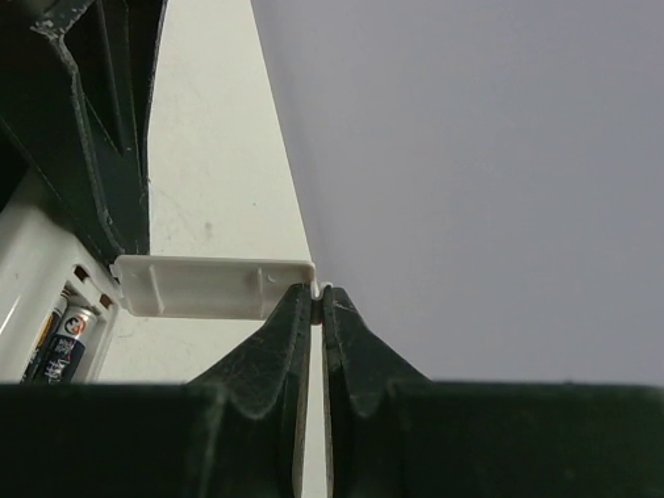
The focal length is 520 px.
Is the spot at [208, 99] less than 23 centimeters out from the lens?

no

